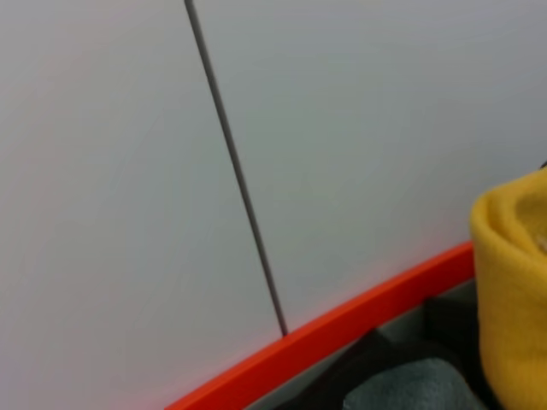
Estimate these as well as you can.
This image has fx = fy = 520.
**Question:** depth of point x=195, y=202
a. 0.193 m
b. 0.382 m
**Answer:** b.

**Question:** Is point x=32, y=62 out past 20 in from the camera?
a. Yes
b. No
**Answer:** b.

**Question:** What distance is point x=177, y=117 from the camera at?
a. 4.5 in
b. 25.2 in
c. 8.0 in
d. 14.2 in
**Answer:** d.

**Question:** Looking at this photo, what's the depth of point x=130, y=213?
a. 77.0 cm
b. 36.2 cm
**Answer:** b.

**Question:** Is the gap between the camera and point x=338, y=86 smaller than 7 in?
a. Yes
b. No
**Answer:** b.

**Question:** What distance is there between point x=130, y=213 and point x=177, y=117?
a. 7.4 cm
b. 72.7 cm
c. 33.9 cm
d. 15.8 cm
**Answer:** a.

